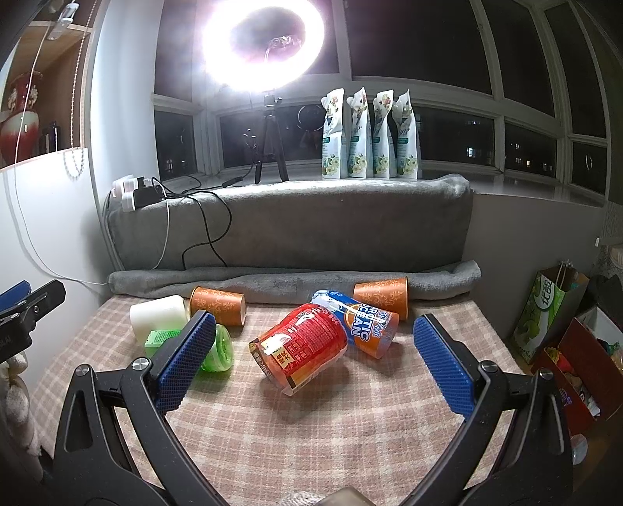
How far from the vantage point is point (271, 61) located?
0.387 m

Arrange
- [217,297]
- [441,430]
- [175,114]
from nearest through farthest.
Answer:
1. [441,430]
2. [217,297]
3. [175,114]

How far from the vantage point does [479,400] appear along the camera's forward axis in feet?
0.162

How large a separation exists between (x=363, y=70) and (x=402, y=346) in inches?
44.88

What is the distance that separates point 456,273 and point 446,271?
2.1cm

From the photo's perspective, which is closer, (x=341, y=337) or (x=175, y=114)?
(x=341, y=337)

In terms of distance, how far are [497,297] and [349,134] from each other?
52.5 centimetres

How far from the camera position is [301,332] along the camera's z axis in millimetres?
241

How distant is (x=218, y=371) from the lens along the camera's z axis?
271 mm

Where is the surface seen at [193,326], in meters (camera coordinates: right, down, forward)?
(-0.051, 0.035, 0.090)

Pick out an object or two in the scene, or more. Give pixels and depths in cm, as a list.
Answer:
- red cup [301,348]: 22.9 cm
- grey rolled blanket [296,282]: 39.9 cm

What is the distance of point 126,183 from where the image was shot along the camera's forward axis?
15.97 inches

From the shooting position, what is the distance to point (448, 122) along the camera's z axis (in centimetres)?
95.4

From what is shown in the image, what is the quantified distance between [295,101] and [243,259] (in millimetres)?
867

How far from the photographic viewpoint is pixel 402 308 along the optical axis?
31.1cm

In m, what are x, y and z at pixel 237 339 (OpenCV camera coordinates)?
(-0.114, 0.142, 0.333)

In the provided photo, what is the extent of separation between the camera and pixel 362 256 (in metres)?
0.420

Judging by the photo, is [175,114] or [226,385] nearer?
[226,385]
